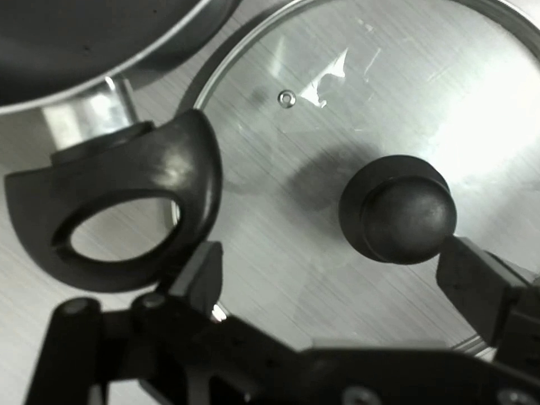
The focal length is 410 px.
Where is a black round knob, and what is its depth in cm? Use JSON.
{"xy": [397, 211], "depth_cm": 19.8}
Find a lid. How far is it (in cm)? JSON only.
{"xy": [360, 80], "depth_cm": 24.4}
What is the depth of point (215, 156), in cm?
14.7
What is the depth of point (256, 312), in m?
0.280
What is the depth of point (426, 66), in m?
0.241
